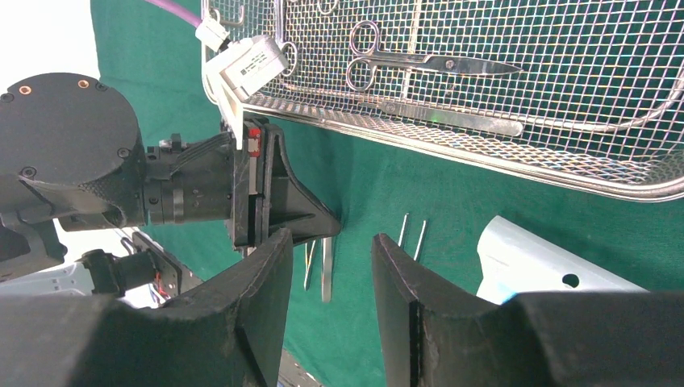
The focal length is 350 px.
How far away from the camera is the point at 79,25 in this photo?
27.83 inches

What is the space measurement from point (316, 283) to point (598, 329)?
0.350 metres

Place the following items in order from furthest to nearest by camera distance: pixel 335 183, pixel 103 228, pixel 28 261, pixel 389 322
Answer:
pixel 335 183 > pixel 103 228 > pixel 28 261 > pixel 389 322

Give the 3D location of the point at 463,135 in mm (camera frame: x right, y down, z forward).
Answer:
(80, -39, 220)

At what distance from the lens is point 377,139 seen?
0.688ft

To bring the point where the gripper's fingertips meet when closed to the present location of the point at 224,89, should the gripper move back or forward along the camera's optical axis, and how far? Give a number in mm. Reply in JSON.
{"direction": "forward", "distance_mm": 73}

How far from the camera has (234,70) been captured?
0.220 m

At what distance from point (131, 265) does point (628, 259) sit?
689mm

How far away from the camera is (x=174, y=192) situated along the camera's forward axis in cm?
23.6

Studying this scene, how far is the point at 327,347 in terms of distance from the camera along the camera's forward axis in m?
0.377

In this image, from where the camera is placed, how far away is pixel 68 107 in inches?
6.26

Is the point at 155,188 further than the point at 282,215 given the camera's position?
No

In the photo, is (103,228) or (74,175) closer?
(74,175)

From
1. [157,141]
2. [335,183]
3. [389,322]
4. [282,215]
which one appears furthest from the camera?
[157,141]

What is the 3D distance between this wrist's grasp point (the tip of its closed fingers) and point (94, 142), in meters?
0.119

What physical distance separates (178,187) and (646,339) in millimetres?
247

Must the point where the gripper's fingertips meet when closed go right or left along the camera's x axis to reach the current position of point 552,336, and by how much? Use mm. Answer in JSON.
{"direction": "right", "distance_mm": 23}

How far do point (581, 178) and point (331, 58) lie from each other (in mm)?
220

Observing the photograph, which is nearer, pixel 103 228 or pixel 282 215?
pixel 103 228

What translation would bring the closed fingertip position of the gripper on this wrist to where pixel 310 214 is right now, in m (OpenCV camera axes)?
(-0.020, -0.003, 0.149)

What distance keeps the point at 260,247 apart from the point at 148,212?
0.506 ft

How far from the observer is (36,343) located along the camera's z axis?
0.032m

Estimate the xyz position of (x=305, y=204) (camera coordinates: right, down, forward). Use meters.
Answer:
(-0.027, 0.006, 0.292)

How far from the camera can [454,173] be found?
9.88 inches

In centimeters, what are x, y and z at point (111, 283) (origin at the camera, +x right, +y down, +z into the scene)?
(-38.0, 14.4, 58.0)

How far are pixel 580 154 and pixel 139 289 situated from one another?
754mm

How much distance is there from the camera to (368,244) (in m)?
0.314
